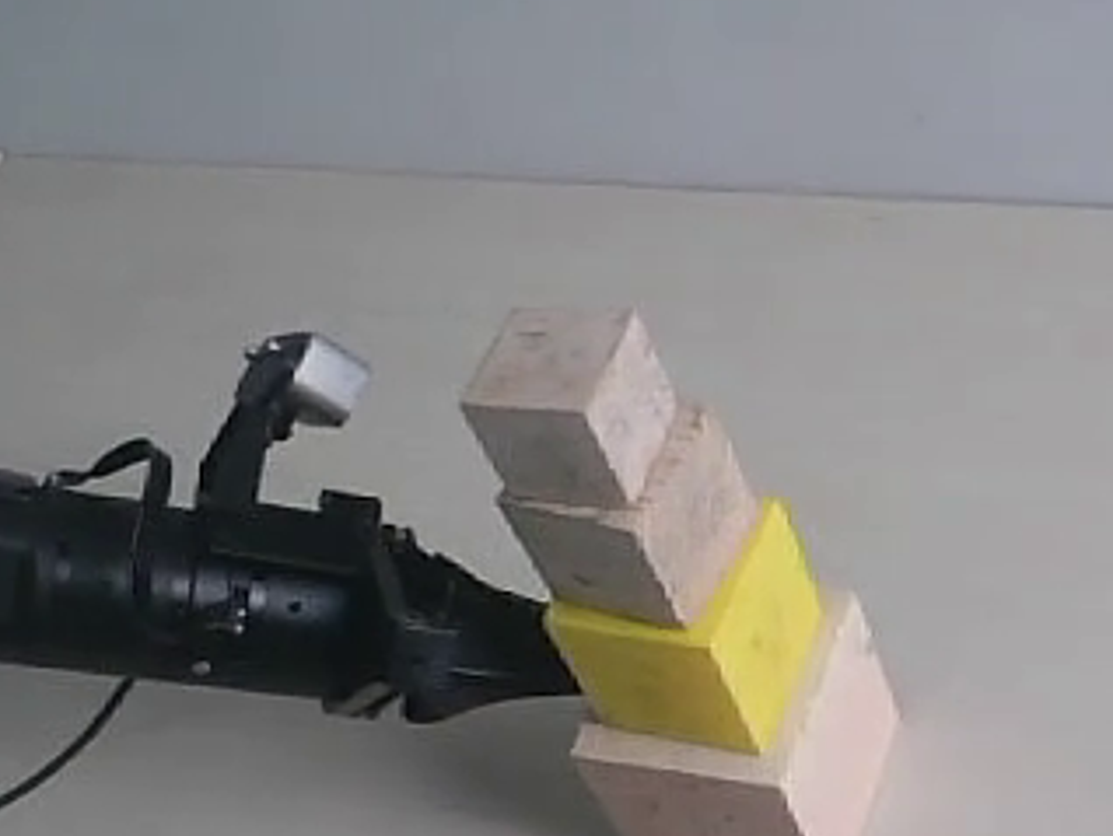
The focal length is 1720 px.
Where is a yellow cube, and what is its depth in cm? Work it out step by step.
Location: (715, 680)
Edges: (593, 708), (821, 601)
Span in the image = √((821 − 593)² + (708 − 601)²) = 252 px
Actual span ≈ 8.4 cm
Depth = focal length × actual span / span in the image = 1720 × 8.4 / 252 = 57.3 cm
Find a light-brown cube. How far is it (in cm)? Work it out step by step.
Location: (568, 400)
Edges: (463, 402), (673, 414)
Span in the image = √((673 − 463)² + (414 − 402)²) = 210 px
Actual span ≈ 5.8 cm
Depth = focal length × actual span / span in the image = 1720 × 5.8 / 210 = 47.5 cm
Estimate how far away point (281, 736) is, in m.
0.721
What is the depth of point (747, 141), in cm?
83.5
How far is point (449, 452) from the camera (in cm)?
79.7
